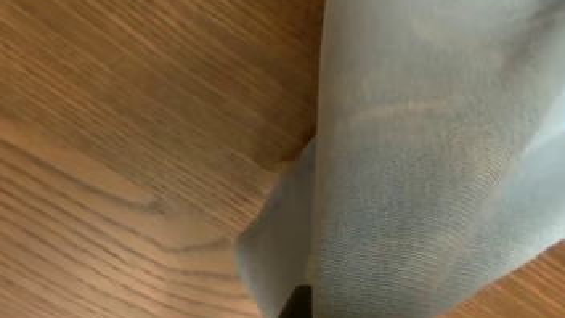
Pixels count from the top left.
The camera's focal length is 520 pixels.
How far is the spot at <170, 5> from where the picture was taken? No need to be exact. I'd estimate 0.25 m.
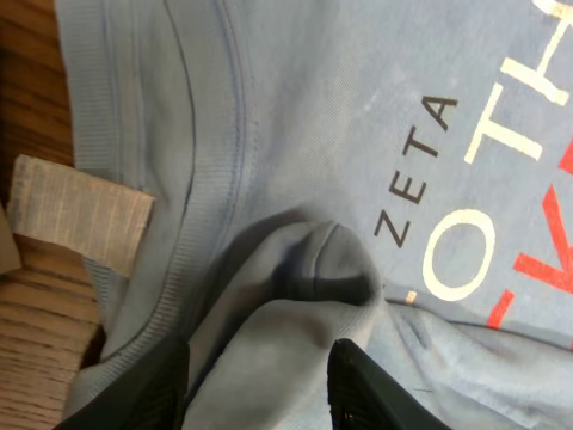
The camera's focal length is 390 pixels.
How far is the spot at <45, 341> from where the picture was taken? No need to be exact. I'd estimate 0.14 m.
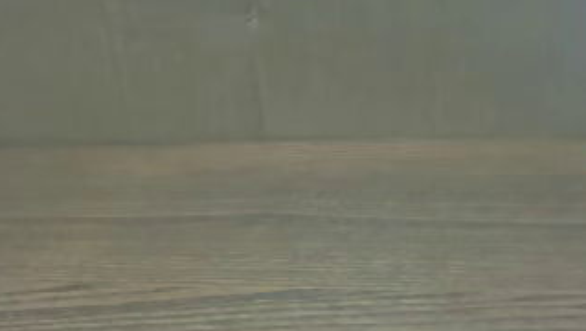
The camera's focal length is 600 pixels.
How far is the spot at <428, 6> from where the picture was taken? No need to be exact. I'd estimate 0.56 m.
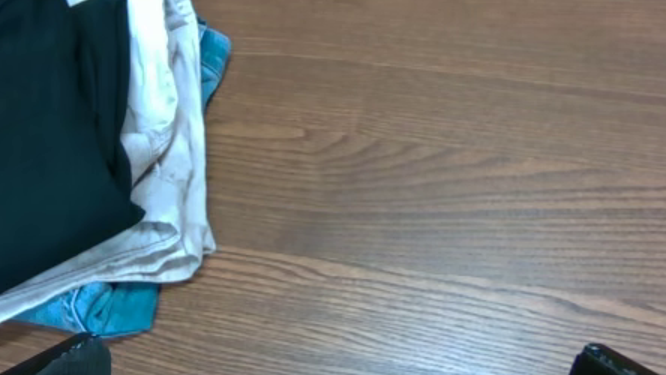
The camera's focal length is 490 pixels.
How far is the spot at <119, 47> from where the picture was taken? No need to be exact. I'd estimate 0.35 m.
